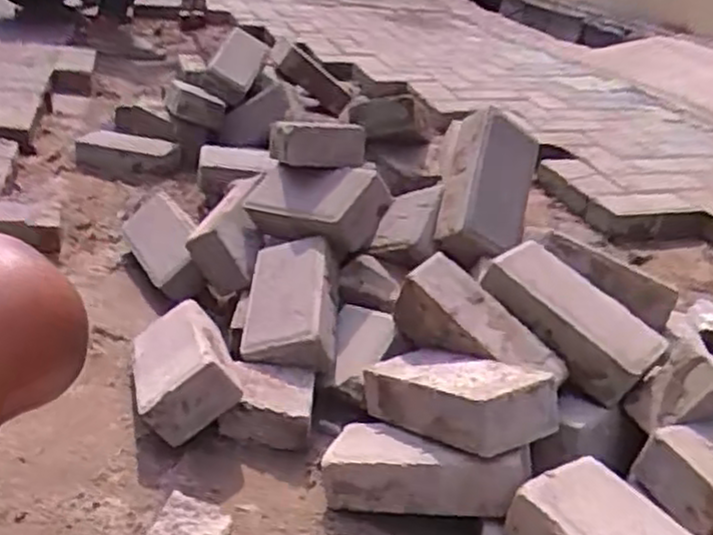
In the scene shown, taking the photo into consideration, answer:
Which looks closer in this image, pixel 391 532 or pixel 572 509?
pixel 572 509

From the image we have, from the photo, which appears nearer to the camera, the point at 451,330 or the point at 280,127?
the point at 451,330

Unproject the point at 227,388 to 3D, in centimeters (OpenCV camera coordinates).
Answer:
(-14.3, 13.5, 83.0)

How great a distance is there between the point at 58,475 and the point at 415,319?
450 millimetres

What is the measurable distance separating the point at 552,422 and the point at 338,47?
210.6cm

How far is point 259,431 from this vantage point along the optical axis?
2.857 feet

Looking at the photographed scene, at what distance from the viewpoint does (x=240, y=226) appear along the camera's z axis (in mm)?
1167

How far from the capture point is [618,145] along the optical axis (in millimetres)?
1859

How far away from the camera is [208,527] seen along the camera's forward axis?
0.646m

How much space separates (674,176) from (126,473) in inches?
53.36

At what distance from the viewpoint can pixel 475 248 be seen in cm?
102.3

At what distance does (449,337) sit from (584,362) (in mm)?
154

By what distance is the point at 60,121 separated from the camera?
1.829 meters

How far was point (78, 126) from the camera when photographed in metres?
1.817

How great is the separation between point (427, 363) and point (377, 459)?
14.8 cm

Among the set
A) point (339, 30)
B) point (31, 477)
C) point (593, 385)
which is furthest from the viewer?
point (339, 30)

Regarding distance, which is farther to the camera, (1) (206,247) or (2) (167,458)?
(1) (206,247)

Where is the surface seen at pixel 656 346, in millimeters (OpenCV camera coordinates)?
(337, 90, 874)

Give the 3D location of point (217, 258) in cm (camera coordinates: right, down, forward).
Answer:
(-20.4, -1.3, 110.9)

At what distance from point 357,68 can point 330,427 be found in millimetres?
1725

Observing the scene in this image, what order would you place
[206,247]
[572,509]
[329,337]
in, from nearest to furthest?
1. [572,509]
2. [329,337]
3. [206,247]

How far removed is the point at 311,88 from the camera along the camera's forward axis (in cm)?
188.2

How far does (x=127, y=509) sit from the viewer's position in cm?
76.3
